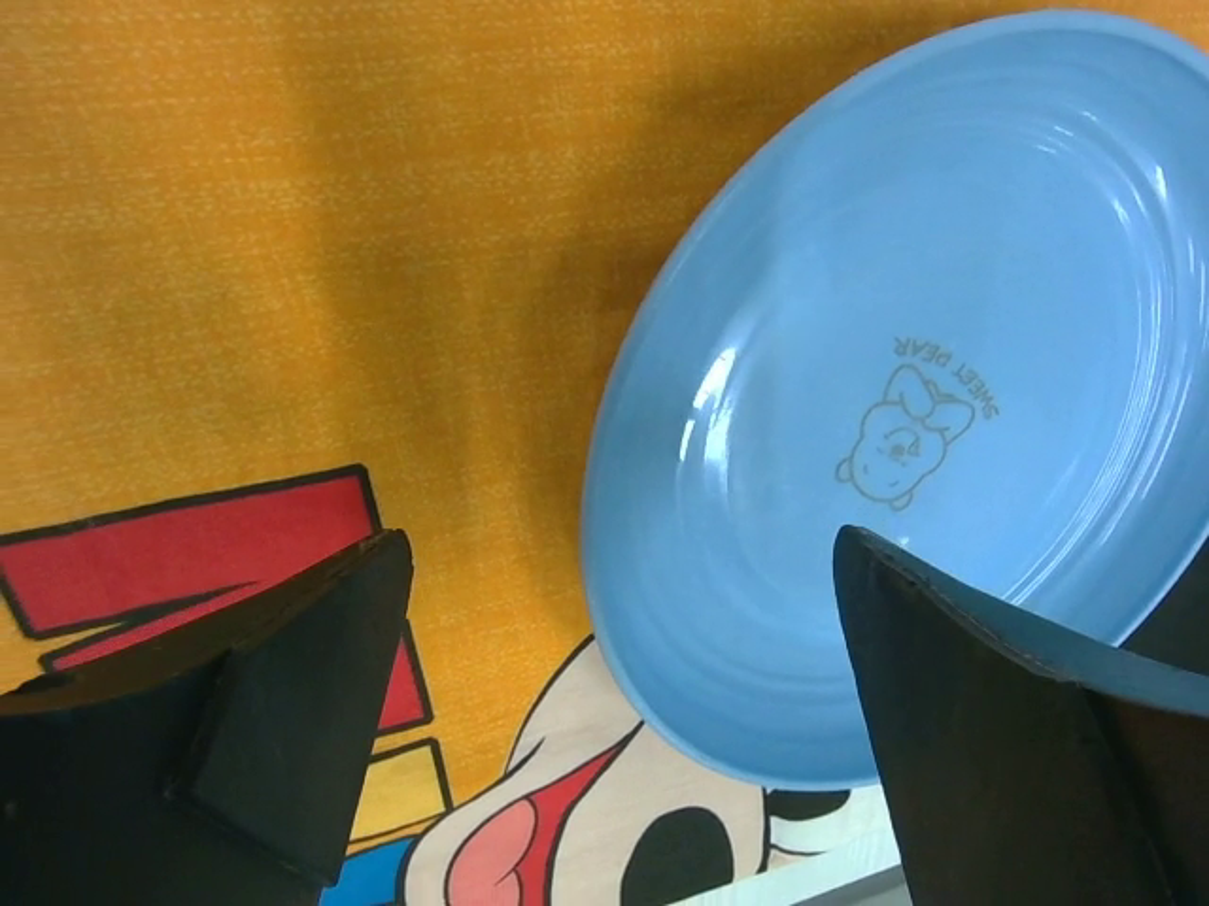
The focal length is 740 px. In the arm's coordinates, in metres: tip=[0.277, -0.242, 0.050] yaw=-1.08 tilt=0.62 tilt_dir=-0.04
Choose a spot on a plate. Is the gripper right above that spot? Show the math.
Plate: pixel (926, 335)
Spot straight below the gripper: (605, 532)
Gap right in the picture: about 0.091 m
Gap up in the picture: about 0.033 m
Picture right, in the arm's axes = (cos(yaw), sin(yaw)) = (cos(-1.08), sin(-1.08)) = (0.471, -0.882)
Picture up, in the arm's axes = (-sin(yaw), cos(yaw)) = (0.882, 0.471)
Move = gap right * picture right + gap up * picture up = 0.091 * (0.471, -0.882) + 0.033 * (0.882, 0.471) = (0.072, -0.065) m
New position = tip + move = (0.277, -0.242) + (0.072, -0.065) = (0.349, -0.307) m
Distance to move = sqrt(0.072^2 + (-0.065)^2) = 0.097 m
Lined up (within 0.02 m)? 0.097 >= 0.02, so no
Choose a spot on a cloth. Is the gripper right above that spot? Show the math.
Cloth: pixel (333, 253)
Spot straight below the gripper: (605, 532)
Gap right in the picture: about -0.048 m
Gap up in the picture: about 0.057 m
Picture right, in the arm's axes = (cos(yaw), sin(yaw)) = (cos(-1.08), sin(-1.08)) = (0.471, -0.882)
Picture up, in the arm's axes = (-sin(yaw), cos(yaw)) = (0.882, 0.471)
Move = gap right * picture right + gap up * picture up = -0.048 * (0.471, -0.882) + 0.057 * (0.882, 0.471) = (0.028, 0.069) m
New position = tip + move = (0.277, -0.242) + (0.028, 0.069) = (0.305, -0.173) m
Distance to move = sqrt(0.028^2 + 0.069^2) = 0.074 m
Lined up (within 0.02 m)? 0.074 >= 0.02, so no
